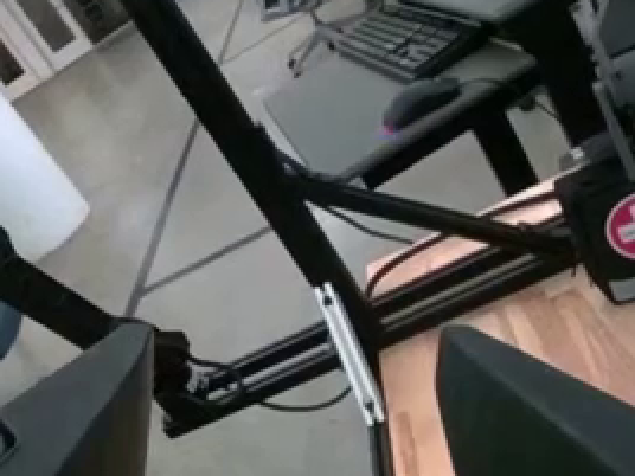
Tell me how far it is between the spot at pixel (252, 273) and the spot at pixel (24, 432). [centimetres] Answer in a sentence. Taking depth into account, the spot at pixel (252, 273) and the spot at pixel (24, 432) are 322.8 centimetres apart.
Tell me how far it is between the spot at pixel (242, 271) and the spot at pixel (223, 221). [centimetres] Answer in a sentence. Taking depth into account, the spot at pixel (242, 271) and the spot at pixel (223, 221) are 58.5 centimetres apart.
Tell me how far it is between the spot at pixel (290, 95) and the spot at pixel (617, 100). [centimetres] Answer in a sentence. Taking depth into account, the spot at pixel (290, 95) and the spot at pixel (617, 100) are 130.3 centimetres apart.
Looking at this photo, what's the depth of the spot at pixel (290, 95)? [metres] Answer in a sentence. Seen from the camera, the spot at pixel (290, 95) lies at a depth of 1.662 metres.
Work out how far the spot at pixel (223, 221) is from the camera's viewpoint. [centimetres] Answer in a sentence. The spot at pixel (223, 221) lies at roughly 387.4 centimetres from the camera.
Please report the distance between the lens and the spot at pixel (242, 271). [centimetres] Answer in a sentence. The range from the camera to the spot at pixel (242, 271) is 335.7 centimetres.
